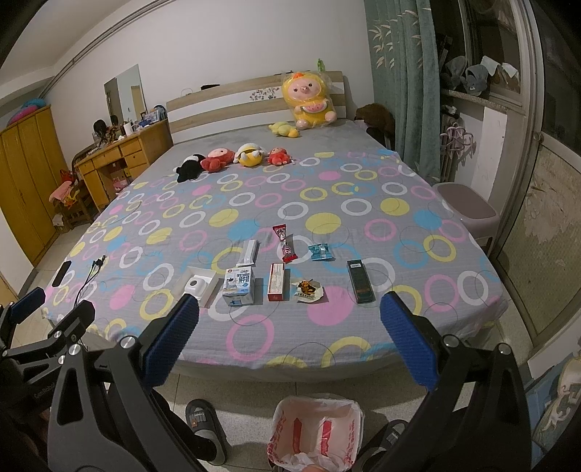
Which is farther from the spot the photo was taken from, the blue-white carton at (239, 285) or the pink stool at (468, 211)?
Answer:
pink stool
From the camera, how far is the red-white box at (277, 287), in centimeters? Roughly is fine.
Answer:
49
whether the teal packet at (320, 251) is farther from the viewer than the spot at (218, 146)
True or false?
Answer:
false
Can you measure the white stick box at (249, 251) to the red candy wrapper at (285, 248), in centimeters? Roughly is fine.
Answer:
10
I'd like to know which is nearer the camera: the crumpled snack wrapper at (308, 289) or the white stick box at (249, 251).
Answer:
crumpled snack wrapper
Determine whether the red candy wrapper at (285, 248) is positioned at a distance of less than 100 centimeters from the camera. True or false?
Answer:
true
